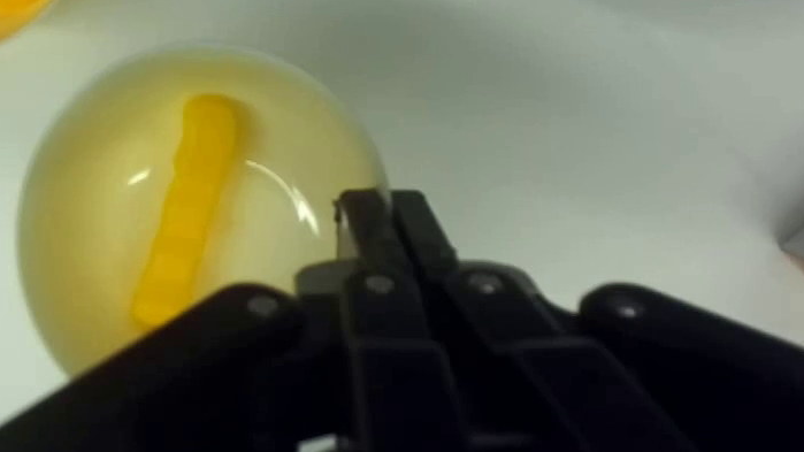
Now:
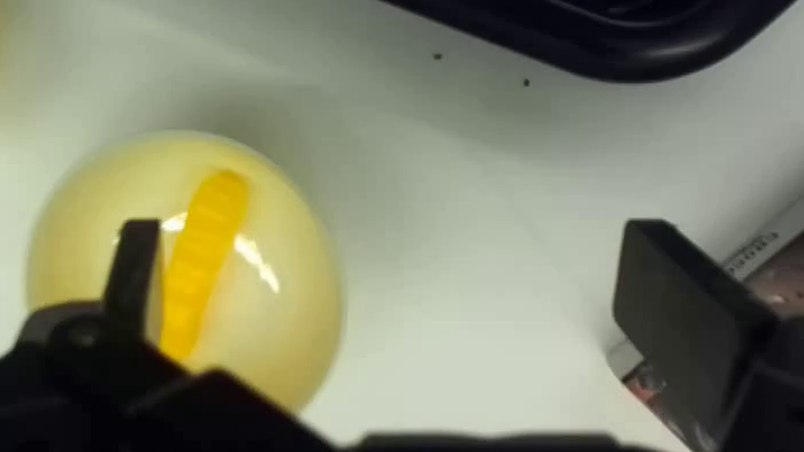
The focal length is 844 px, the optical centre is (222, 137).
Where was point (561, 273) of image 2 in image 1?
[729, 157]
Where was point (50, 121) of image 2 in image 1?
[164, 4]
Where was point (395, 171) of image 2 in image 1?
[543, 50]
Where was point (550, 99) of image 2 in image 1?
out of view
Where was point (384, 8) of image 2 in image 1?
out of view
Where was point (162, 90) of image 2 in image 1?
out of view
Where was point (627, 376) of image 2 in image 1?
out of view
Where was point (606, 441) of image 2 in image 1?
on the gripper
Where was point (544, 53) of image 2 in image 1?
out of view
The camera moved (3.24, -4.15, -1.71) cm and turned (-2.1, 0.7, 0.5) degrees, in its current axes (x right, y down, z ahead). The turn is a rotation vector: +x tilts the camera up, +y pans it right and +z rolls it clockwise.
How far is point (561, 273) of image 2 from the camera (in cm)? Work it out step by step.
In image 1: (729, 157)
Lens distortion: small
With the camera's turn undone = (729, 157) rotated by (2.1, -0.7, -0.5) degrees = (715, 122)
Shift in x = 715 − 561 = 154 px
Pixels from centre = 715 − 222 = 493 px
Depth = (focal length × move right − pixels from centre × move ahead) ÷ shift = (844 × 3.24 − 493 × (-1.71)) ÷ 154 = (2734.56 − (-843.03)) ÷ 154 = 3577.59 ÷ 154 = 23.2 cm
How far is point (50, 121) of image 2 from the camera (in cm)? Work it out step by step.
In image 1: (164, 4)
Lens distortion: small
With the camera's turn undone = (164, 4) rotated by (2.1, -0.7, -0.5) degrees = (152, -27)
Shift in y = -27 − 121 = -148 px
Pixels from centre = -27 − 137 = -164 px
Depth = (focal length × move down − pixels from centre × move ahead) ÷ shift = (844 × (-4.15) − (-164) × (-1.71)) ÷ (-148) = (-3502.6 − 280.44) ÷ (-148) = -3783.04 ÷ (-148) = 25.6 cm
